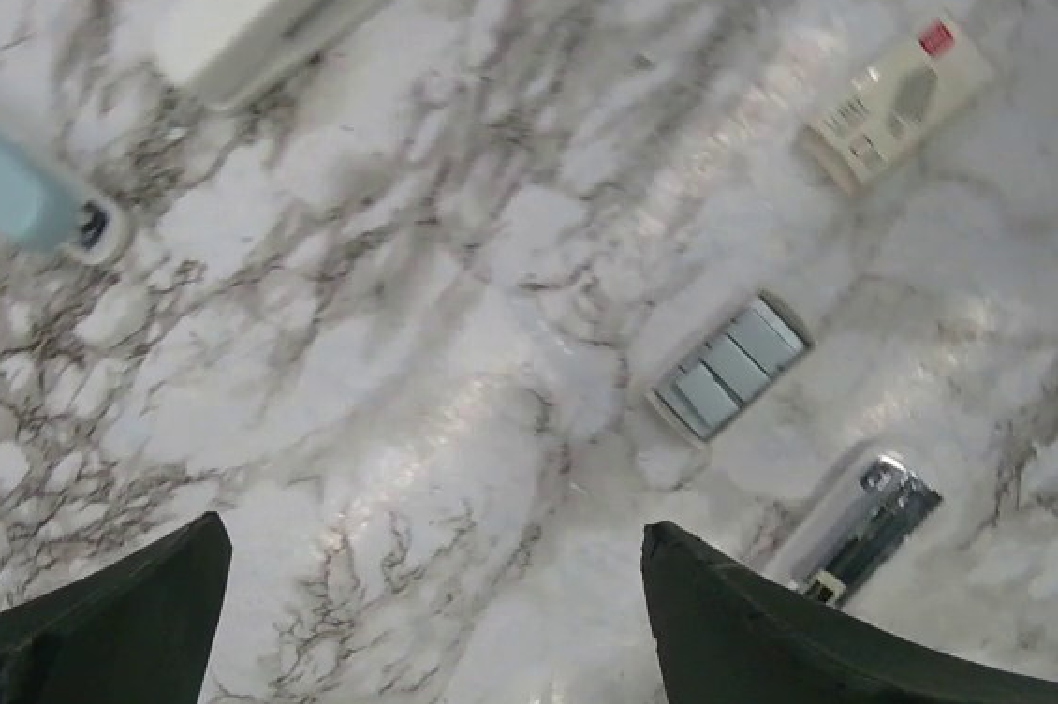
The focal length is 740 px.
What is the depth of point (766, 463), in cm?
28.0
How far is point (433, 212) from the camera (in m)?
0.294
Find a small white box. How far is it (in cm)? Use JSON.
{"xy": [927, 79], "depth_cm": 24.3}
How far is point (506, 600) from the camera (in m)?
0.304
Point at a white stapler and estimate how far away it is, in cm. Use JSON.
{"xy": [231, 42], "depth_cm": 26.2}
